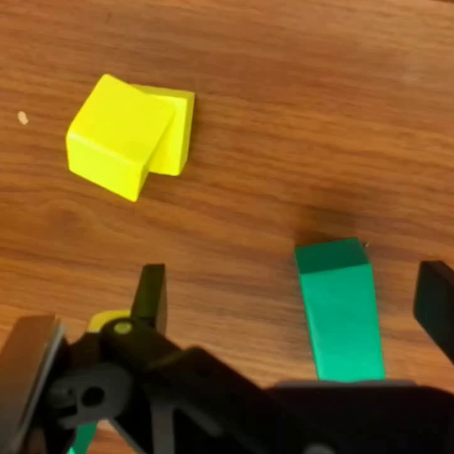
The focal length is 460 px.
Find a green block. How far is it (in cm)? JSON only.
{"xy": [334, 267], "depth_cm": 19.0}
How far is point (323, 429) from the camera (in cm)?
7.6
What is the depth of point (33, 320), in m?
0.111
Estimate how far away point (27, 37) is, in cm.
19.6
